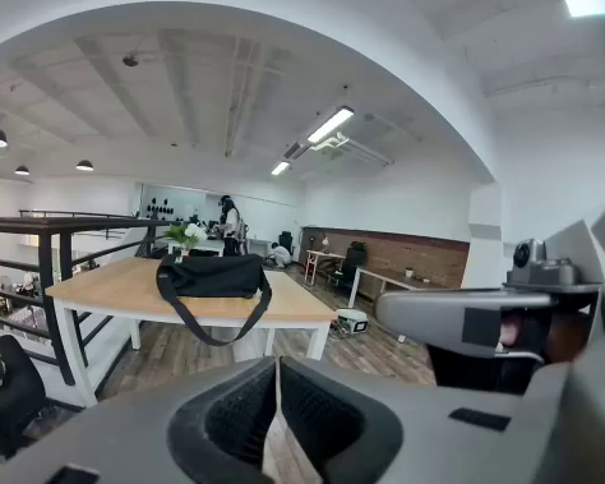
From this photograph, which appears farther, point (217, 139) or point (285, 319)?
point (217, 139)

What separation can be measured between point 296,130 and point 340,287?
3.722 meters

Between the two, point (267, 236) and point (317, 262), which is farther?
point (267, 236)

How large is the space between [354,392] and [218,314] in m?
0.647

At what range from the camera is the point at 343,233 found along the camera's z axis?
15.345 feet

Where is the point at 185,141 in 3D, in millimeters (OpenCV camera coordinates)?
(-3424, -3193, 4939)

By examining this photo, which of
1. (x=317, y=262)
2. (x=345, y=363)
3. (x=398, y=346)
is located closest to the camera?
(x=345, y=363)

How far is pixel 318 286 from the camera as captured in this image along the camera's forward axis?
415.8 cm

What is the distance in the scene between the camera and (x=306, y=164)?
210.71 inches

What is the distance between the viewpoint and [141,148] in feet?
14.717

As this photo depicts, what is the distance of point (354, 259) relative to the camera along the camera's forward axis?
407.2cm

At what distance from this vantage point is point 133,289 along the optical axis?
0.582 metres

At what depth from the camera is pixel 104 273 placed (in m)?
0.635

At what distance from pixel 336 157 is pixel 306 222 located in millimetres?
2291

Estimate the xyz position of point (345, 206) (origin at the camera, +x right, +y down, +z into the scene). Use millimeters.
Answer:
(1034, -867, 4671)

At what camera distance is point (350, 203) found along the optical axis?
4.528 metres

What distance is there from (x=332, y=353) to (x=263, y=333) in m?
0.726

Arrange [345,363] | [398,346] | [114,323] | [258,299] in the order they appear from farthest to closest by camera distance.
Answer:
[398,346]
[345,363]
[114,323]
[258,299]

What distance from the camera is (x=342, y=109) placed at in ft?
7.975

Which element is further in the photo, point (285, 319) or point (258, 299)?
point (258, 299)

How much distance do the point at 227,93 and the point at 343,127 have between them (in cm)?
227.5

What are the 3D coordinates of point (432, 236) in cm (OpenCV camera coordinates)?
(199.2, -11.4, 275.7)

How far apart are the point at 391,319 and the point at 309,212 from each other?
6106mm
